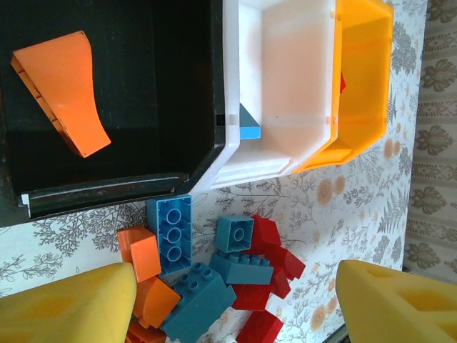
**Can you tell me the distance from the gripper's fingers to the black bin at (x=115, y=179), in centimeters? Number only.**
11.0

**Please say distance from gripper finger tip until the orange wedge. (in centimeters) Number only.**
14.0

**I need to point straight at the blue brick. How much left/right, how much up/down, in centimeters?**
1.3 right, then 0.4 up

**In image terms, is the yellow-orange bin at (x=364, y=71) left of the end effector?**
no

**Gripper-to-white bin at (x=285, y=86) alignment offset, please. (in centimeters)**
5.1 right, then 2.9 up

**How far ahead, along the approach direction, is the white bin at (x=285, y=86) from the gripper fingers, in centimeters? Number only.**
21.2

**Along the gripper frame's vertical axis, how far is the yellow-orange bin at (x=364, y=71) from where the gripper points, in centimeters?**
3.6 up

